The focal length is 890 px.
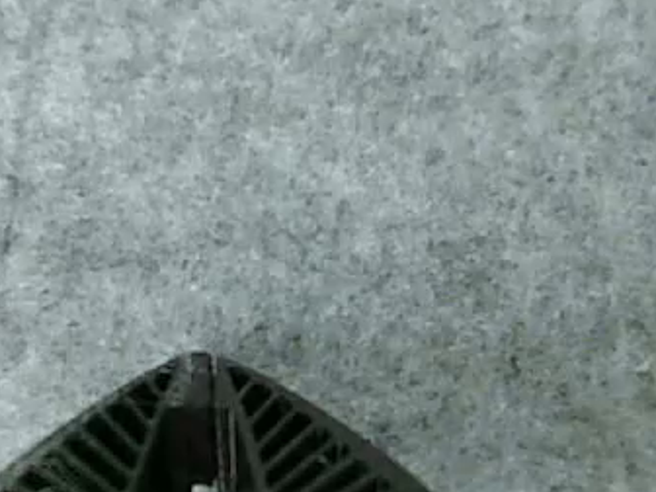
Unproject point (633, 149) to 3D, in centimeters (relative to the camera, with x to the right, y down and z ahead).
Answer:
(4.2, -1.4, 12.9)

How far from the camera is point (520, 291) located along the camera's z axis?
0.423 ft

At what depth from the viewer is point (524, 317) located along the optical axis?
12.9 cm

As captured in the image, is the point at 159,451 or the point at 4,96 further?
the point at 4,96

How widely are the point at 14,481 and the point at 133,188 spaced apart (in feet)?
0.17

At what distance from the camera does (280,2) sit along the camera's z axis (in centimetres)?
13.1

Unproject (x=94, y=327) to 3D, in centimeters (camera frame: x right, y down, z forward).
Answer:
(-3.5, 1.2, 13.0)

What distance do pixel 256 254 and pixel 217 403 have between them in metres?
0.03

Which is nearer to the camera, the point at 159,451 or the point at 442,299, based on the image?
the point at 159,451

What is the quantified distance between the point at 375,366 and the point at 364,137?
3.3 cm

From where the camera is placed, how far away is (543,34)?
0.13m

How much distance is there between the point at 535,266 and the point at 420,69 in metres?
0.03

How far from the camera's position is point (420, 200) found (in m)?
0.13

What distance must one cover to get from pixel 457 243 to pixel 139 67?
54mm

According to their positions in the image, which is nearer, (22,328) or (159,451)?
(159,451)

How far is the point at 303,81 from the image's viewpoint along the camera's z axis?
0.13 m

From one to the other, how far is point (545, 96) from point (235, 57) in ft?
0.15

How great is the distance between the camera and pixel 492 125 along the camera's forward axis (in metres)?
0.13

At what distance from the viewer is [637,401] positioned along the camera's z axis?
12.8 centimetres

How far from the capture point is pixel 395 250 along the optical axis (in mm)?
130

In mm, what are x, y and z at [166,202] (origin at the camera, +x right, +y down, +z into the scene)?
(-24, -7, 131)
